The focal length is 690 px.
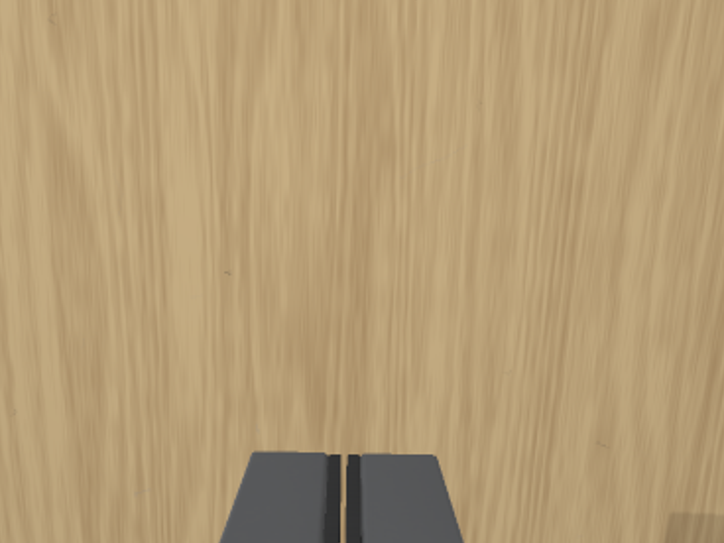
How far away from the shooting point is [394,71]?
0.396ft

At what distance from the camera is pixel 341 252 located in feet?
0.426

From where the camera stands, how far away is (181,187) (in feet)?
0.413

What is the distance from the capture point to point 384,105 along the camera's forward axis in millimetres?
122

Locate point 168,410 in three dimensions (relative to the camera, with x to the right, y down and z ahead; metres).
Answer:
(-0.039, 0.028, 0.138)

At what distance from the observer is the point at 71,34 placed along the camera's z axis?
118mm

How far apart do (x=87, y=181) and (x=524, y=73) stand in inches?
3.22

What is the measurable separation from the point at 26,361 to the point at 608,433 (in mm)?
117

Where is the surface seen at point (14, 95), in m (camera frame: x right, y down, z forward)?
(-0.062, -0.032, 0.121)

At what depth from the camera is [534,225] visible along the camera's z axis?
5.07 inches

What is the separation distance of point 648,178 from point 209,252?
0.272 feet

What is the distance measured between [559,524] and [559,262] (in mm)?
57

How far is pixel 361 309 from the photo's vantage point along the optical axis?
0.436 feet

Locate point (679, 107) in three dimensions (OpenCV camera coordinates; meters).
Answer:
(0.057, -0.030, 0.123)

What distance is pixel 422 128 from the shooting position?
4.86 inches

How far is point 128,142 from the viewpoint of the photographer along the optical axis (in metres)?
0.123
